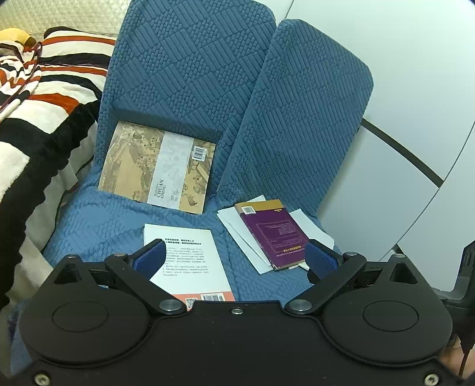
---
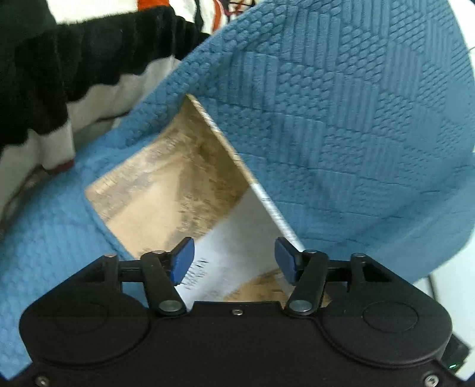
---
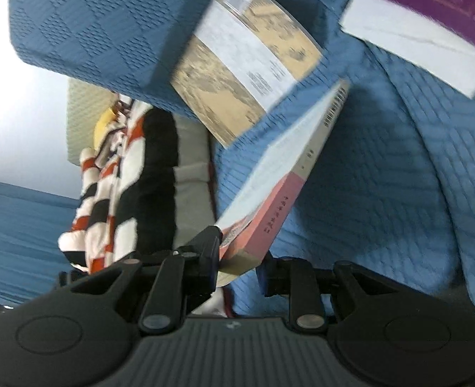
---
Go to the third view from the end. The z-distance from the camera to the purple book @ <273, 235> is 0.557 metres.
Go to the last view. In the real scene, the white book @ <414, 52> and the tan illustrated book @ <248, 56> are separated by 0.247 metres, point to point.
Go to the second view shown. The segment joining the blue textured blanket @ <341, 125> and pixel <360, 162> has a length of 0.062 metres.
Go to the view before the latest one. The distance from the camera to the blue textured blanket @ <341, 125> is 0.232 metres.
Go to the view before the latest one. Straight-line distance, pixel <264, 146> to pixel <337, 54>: 0.136 metres.
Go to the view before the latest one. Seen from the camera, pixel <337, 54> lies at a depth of 0.182 metres.
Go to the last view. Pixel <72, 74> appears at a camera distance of 0.422 metres.
